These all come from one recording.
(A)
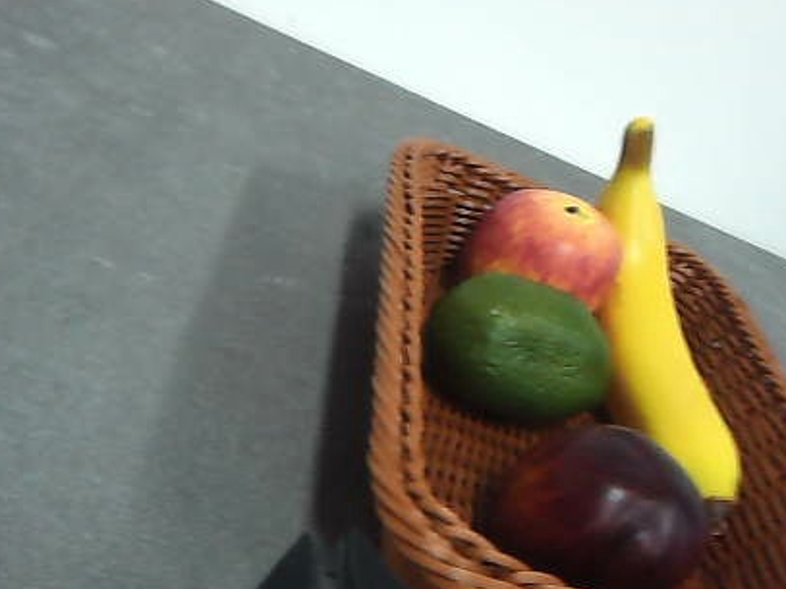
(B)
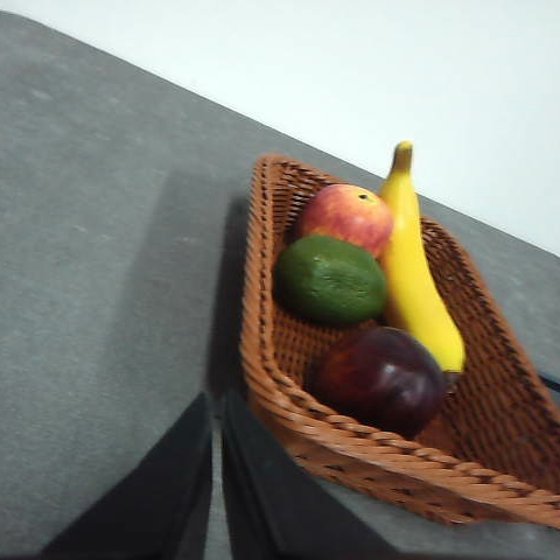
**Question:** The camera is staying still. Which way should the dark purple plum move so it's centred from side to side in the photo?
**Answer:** left

